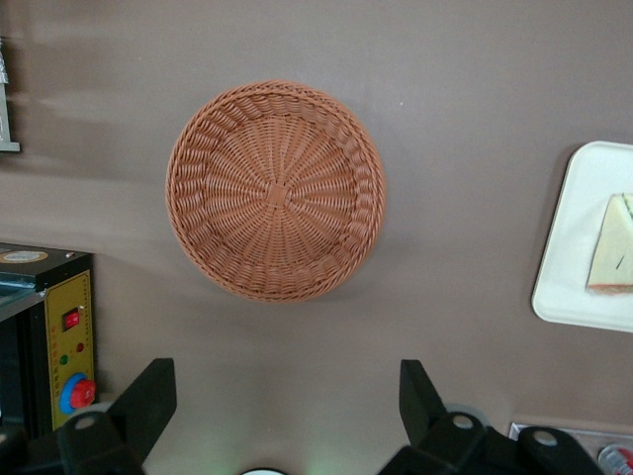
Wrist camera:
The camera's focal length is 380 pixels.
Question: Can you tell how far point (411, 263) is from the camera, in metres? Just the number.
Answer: 0.575

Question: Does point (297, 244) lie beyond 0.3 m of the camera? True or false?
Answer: true

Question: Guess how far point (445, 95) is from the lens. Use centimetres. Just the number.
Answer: 52.0

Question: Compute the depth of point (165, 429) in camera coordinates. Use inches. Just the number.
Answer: 25.9

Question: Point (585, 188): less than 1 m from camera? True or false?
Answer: true

